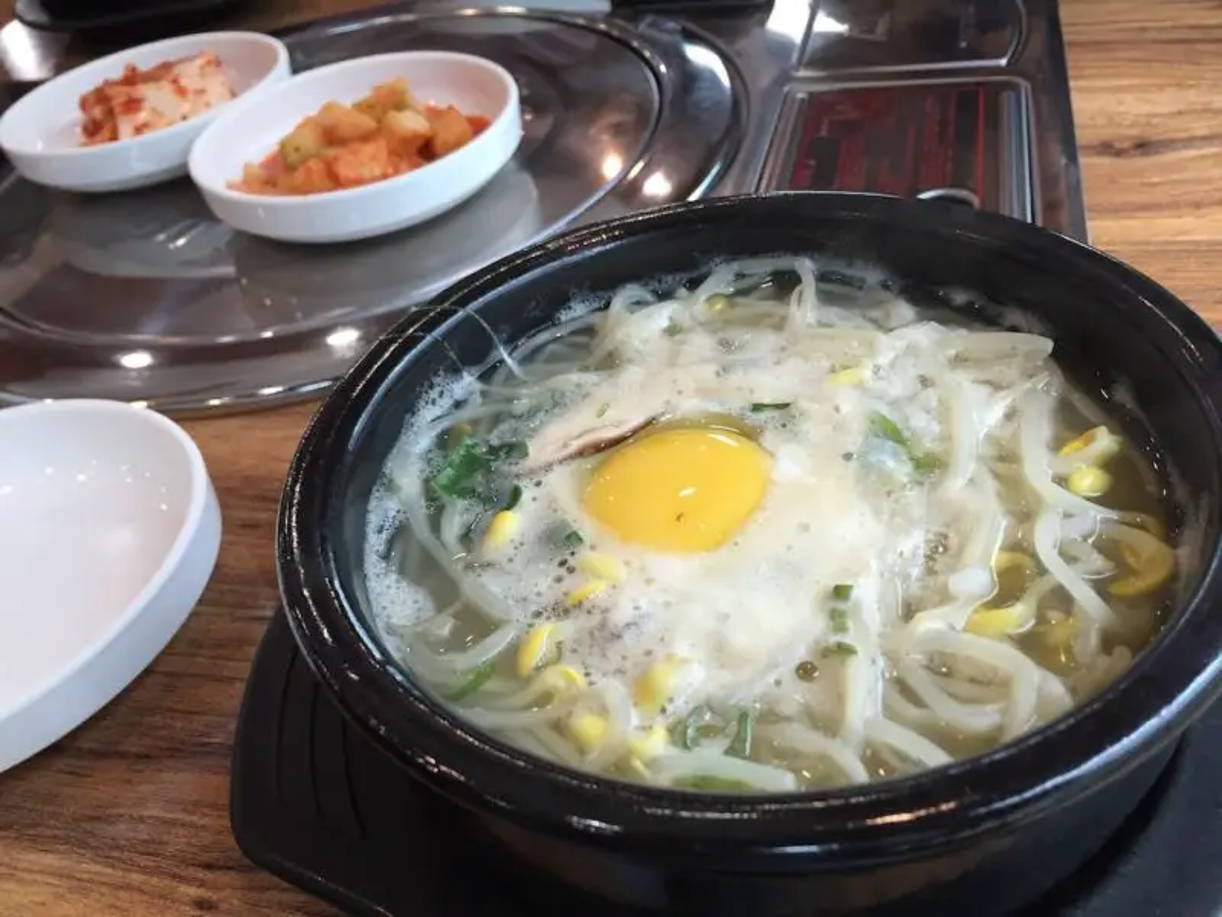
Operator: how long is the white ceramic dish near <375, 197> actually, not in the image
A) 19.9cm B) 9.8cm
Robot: B)
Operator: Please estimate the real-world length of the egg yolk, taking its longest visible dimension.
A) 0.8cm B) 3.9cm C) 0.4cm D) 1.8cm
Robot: B)
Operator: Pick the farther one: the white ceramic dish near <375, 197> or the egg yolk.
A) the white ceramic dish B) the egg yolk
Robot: A)
